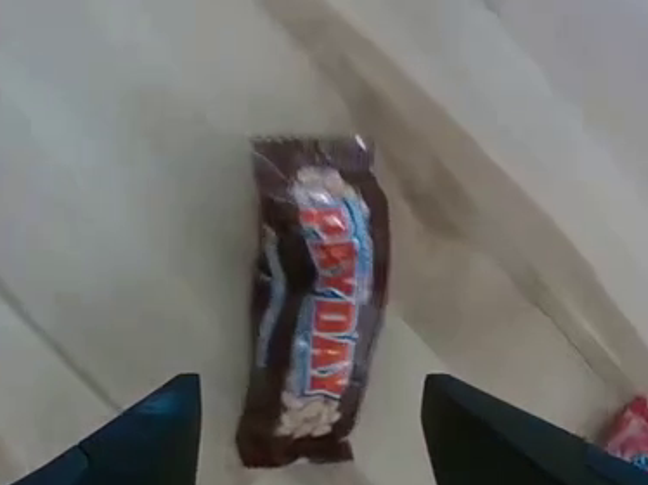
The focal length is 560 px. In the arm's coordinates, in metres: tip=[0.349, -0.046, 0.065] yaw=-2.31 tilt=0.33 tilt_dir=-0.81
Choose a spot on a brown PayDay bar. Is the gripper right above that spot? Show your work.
Brown PayDay bar: pixel (316, 298)
Going straight down, the gripper lands at: (308, 376)
Gap right in the picture ≈ 0.002 m
Gap up in the picture ≈ 0.022 m
Picture right, in the arm's axes = (cos(yaw), sin(yaw)) = (cos(-2.31), sin(-2.31)) = (-0.674, -0.739)
Picture up, in the arm's axes = (-sin(yaw), cos(yaw)) = (0.739, -0.674)
Move = gap right × picture right + gap up × picture up = 0.002 × (-0.674, -0.739) + 0.022 × (0.739, -0.674) = (0.015, -0.016) m
Target = tip + move = (0.349, -0.046) + (0.015, -0.016) = (0.364, -0.062) m
Distance to move = √(0.015² + (-0.016)²) = 0.022 m
Lined up (within 0.02 m)? 0.022 ≥ 0.02, so no
